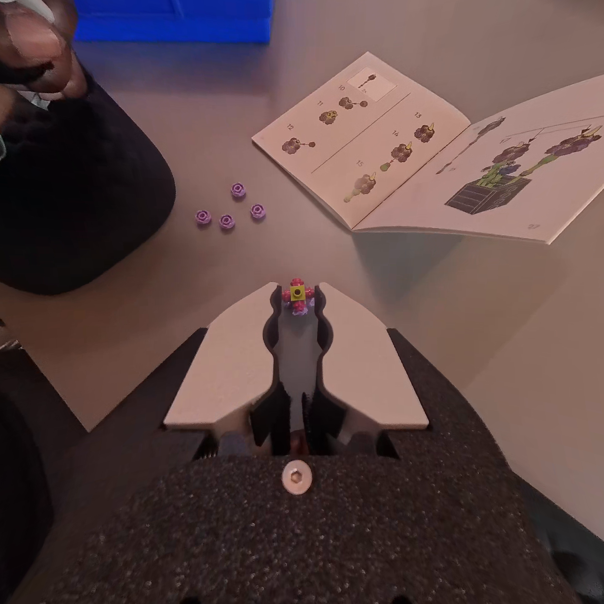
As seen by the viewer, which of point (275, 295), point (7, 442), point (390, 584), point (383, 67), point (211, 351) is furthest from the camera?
point (383, 67)

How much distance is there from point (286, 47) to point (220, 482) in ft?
0.938

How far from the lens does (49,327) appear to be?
155 millimetres

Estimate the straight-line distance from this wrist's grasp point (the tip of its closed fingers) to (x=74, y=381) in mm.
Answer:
141

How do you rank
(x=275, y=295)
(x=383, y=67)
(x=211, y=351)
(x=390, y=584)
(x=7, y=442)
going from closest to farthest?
(x=390, y=584) < (x=211, y=351) < (x=275, y=295) < (x=7, y=442) < (x=383, y=67)

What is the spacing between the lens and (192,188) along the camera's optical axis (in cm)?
17.6

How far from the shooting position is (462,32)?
20.3 centimetres

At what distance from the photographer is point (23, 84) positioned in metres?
0.110

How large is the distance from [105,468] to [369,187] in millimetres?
185

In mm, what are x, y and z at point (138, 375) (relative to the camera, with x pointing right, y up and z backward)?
(-95, -43, -147)

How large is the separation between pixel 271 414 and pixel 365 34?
0.947 feet

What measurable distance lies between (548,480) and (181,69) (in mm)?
362

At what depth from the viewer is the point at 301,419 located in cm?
14.0

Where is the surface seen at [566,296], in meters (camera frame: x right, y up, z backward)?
(0.159, 0.003, -0.152)

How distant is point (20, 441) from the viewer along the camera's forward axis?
14.1 cm

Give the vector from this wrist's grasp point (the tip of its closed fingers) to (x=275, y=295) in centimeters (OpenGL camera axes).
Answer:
(-1.1, -0.5, 2.8)

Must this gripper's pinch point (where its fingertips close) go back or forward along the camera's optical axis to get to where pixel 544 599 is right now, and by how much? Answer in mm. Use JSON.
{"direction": "back", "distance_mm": 106}

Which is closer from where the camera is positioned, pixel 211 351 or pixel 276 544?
pixel 276 544

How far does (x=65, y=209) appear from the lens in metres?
0.156

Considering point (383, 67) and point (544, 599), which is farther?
point (383, 67)

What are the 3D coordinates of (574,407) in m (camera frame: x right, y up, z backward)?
(0.148, -0.058, -0.138)

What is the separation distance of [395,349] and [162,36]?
29.3cm

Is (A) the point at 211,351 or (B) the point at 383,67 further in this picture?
(B) the point at 383,67

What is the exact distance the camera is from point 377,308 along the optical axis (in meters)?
0.154

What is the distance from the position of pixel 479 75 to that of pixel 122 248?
28.7 centimetres

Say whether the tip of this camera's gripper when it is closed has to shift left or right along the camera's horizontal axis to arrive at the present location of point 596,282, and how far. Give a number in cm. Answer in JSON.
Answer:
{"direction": "right", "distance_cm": 18.1}

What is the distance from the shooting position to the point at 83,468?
132mm
